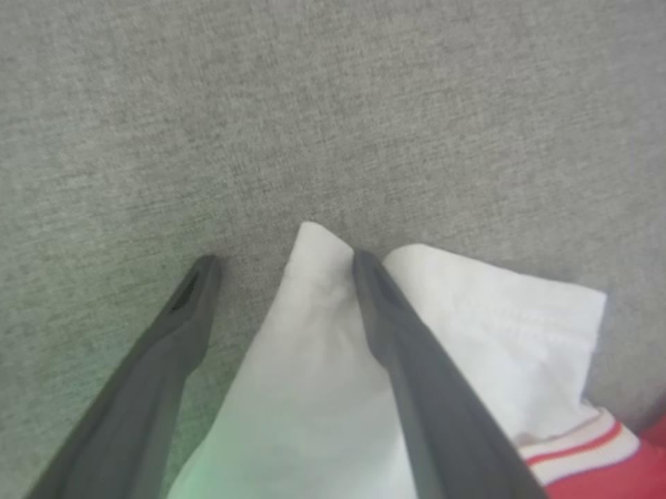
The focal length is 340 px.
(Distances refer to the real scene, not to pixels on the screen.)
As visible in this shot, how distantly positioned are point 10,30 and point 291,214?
0.083 metres

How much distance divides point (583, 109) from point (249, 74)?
103mm

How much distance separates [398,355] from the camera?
75 millimetres

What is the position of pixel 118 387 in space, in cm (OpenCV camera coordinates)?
(-3.9, 2.5, 5.9)

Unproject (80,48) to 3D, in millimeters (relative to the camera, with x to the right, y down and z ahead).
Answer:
(-62, -50, 75)

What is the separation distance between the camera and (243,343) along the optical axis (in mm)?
94

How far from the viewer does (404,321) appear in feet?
0.258

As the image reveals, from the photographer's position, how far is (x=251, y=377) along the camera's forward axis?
0.312ft

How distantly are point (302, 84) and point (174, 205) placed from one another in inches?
1.83

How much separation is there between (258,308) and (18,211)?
6.5 cm

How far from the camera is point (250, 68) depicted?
0.278ft

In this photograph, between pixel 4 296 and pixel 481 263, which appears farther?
pixel 481 263

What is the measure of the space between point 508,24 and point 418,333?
3.68 inches

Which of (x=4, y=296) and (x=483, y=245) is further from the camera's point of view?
(x=483, y=245)

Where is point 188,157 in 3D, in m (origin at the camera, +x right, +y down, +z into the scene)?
(-0.037, -0.024, 0.084)

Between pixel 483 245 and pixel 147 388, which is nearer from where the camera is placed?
pixel 147 388

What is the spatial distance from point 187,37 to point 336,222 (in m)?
0.061

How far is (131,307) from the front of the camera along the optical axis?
8.5cm

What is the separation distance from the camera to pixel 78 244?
0.263ft

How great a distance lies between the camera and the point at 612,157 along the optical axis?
0.373 feet

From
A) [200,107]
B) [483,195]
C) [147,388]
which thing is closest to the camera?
[147,388]

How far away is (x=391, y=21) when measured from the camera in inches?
3.61

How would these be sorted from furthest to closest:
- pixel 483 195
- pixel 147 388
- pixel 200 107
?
pixel 483 195 > pixel 200 107 > pixel 147 388
